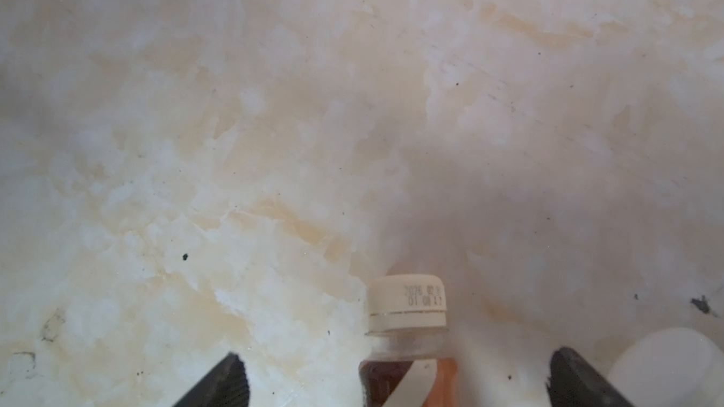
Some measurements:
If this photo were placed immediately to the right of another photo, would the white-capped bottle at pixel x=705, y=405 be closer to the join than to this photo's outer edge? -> no
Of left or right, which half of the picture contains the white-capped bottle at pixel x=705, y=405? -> right
